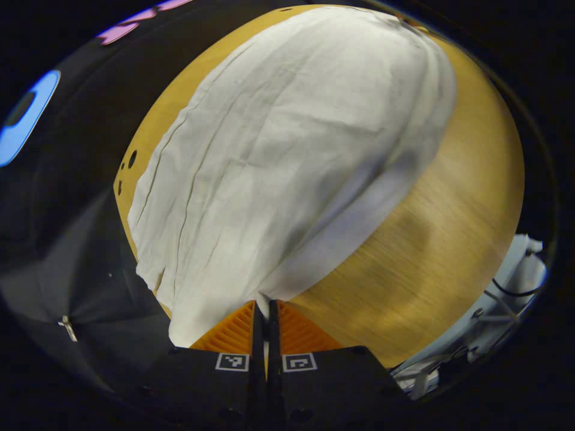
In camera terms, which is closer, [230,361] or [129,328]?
[230,361]

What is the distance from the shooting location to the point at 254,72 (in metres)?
0.173

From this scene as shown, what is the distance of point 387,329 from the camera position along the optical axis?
4.06 inches

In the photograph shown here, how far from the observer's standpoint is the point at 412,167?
0.369 ft

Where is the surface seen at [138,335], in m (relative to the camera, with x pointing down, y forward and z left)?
(0.415, 0.328, 0.435)

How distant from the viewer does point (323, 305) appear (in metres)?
0.130

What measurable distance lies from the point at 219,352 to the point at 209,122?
0.255 meters

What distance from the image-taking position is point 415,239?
112 millimetres

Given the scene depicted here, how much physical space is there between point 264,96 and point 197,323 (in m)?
0.284

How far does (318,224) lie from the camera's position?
136mm

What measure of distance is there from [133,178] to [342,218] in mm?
464

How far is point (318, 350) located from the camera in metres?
0.074

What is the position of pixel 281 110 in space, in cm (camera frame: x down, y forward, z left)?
(-11.4, 15.9, 0.3)

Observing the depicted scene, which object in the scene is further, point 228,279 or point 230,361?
point 228,279

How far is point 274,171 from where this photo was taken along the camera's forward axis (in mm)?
156

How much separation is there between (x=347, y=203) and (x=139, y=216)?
1.119 feet

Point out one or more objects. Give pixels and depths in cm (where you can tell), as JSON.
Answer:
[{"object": "wooden tabletop", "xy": [442, 240]}, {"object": "trousers", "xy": [293, 155], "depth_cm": 15.1}]
